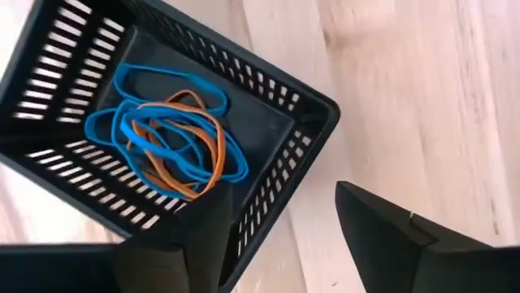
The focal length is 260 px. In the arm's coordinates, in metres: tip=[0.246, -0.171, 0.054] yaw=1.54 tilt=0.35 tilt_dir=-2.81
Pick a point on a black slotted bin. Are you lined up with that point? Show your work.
Black slotted bin: pixel (85, 35)
Going straight down, the gripper lands at: (287, 189)
Error right in the image ≈ -0.118 m
Error up in the image ≈ 0.084 m
Image right, in the arm's axes = (cos(yaw), sin(yaw)) = (cos(1.54), sin(1.54)) = (0.031, 1.000)
Image up, in the arm's axes = (-sin(yaw), cos(yaw)) = (-1.000, 0.031)
Move = error right × image right + error up × image up = -0.118 × (0.031, 1.000) + 0.084 × (-1.000, 0.031) = (-0.088, -0.115) m
Target = tip + move = (0.246, -0.171) + (-0.088, -0.115) = (0.158, -0.286) m
Length of the move = √((-0.088)² + (-0.115)²) = 0.145 m
Lined up (within 0.02 m)? 0.145 ≥ 0.02, so no
